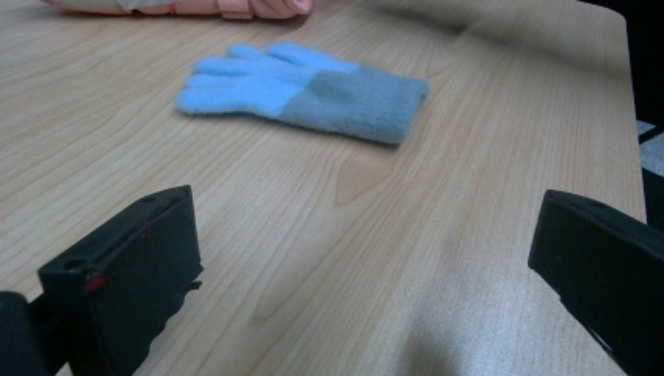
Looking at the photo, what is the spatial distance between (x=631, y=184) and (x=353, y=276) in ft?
0.508

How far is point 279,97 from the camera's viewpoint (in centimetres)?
17.7

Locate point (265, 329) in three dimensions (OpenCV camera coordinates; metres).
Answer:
(-0.021, 0.047, 0.111)

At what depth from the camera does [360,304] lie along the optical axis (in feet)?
0.389

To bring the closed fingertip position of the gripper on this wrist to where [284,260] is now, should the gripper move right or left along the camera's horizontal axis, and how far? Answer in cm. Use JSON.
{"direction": "left", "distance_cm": 2.8}

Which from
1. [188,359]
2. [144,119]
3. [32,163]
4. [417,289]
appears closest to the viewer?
[188,359]

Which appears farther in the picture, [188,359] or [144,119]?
[144,119]

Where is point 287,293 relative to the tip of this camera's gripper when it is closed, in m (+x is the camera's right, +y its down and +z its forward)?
(-0.026, 0.031, 0.007)

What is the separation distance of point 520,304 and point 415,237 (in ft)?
0.145

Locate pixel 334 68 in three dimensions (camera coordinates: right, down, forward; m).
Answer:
(0.002, -0.071, 0.203)

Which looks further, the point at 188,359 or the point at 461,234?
the point at 461,234

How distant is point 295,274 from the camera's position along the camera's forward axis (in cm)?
12.5

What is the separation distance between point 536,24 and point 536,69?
0.091 m

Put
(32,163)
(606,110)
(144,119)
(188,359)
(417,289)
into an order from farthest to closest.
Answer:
(606,110) → (144,119) → (32,163) → (417,289) → (188,359)

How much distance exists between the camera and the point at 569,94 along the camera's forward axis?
0.226 meters

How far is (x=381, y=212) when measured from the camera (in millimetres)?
147

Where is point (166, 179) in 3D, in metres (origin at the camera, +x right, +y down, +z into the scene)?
(-0.073, -0.004, 0.151)

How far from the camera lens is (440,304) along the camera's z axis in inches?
4.75

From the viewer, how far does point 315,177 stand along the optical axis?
158 mm

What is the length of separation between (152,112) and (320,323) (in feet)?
0.473

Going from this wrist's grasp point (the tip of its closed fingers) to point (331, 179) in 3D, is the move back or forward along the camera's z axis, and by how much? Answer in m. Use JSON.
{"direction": "forward", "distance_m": 0.046}

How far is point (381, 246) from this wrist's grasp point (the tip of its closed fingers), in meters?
0.030

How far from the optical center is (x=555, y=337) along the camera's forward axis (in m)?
0.115

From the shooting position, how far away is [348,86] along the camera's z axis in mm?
184

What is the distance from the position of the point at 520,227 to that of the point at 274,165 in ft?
0.373
